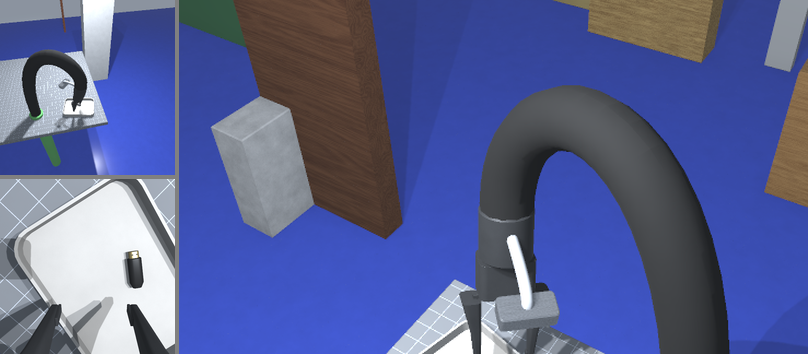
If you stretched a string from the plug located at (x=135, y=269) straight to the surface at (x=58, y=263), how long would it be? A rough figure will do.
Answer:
approximately 8 cm
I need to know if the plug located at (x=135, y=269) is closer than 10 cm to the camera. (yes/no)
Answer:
no
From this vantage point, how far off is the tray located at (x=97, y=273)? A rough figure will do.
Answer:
approximately 22 cm
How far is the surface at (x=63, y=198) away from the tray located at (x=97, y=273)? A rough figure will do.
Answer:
approximately 9 cm
